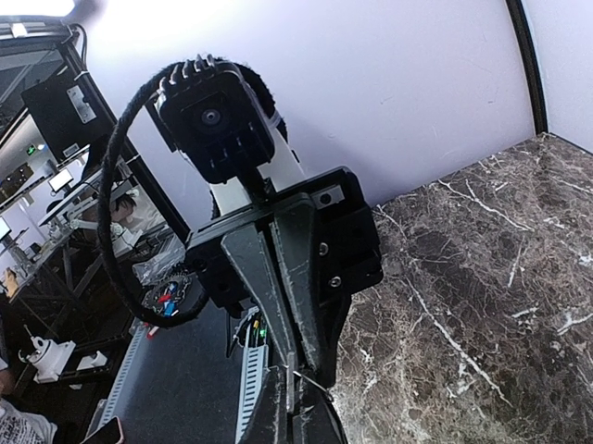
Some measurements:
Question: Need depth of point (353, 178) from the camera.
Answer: About 16.7 centimetres.

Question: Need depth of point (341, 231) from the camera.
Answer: About 17.2 centimetres.

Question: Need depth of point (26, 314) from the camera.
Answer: About 227.1 centimetres.

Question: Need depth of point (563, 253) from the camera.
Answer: About 36.2 centimetres.

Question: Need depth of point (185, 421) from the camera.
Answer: About 44.9 centimetres.

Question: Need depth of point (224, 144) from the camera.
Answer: About 13.0 centimetres.

